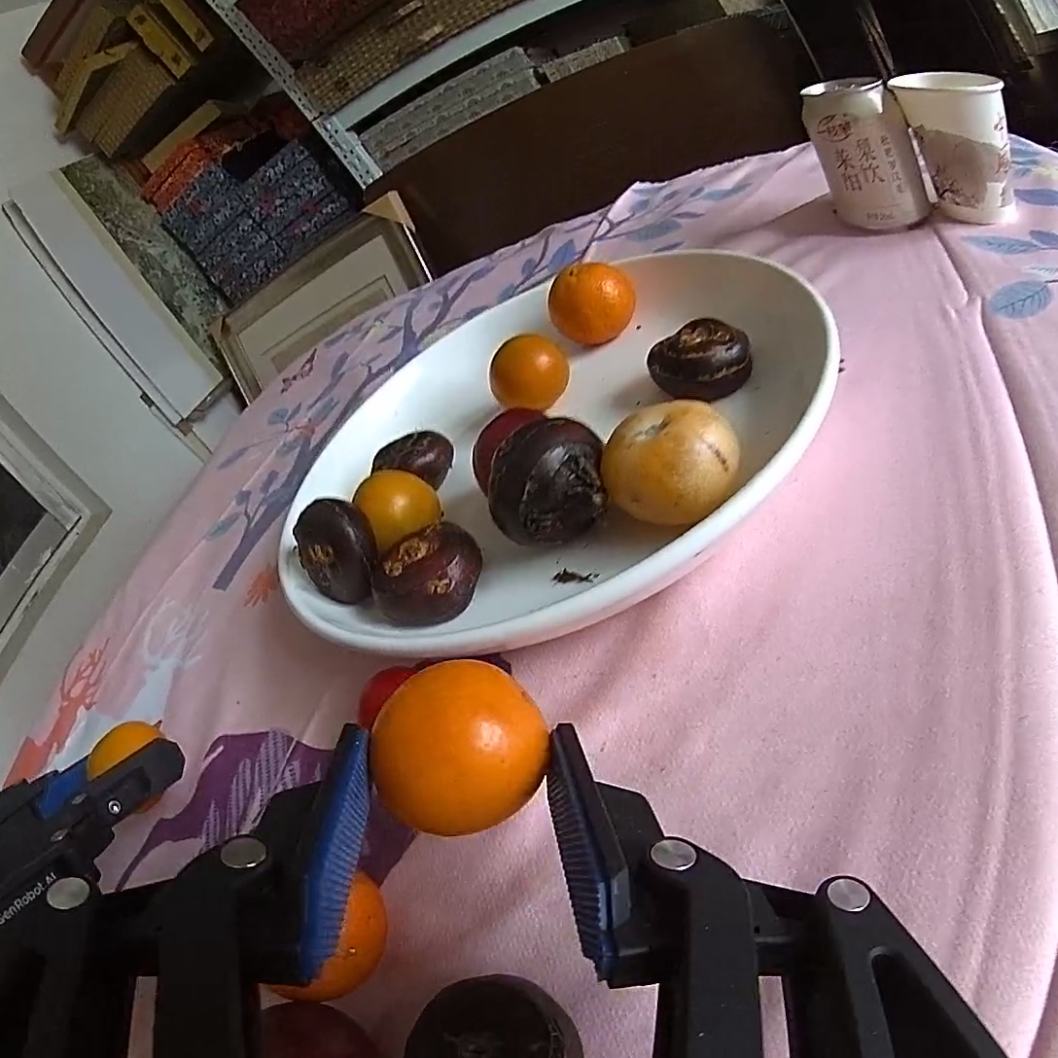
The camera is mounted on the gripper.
Prompt: Horizontally in the camera view, the space between the paper cup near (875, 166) and the dark purple fruit near (546, 482) lies on which side of the dark purple fruit near (546, 482), right or left?
Response: right

Prompt: Was the camera aimed too far left to have the paper cup centred?
Response: yes

Prompt: If y grows downward from the top of the photo, does the dark purple fruit near (546, 482) have a smaller y than the paper cup?
Response: no

